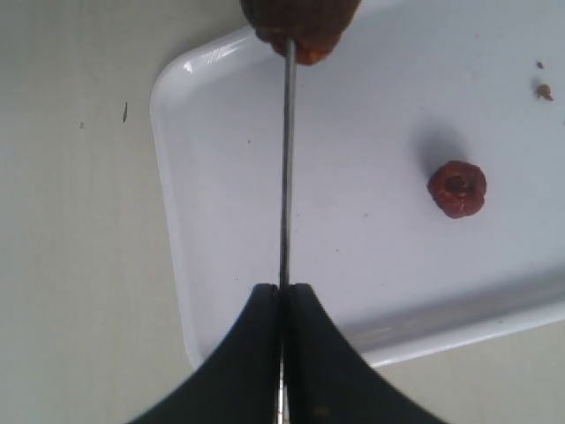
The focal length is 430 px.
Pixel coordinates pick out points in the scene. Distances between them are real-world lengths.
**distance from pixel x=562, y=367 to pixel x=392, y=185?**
Approx. 98 mm.

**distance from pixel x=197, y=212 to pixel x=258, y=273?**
Approx. 48 mm.

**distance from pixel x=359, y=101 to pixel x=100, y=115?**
Approx. 162 mm.

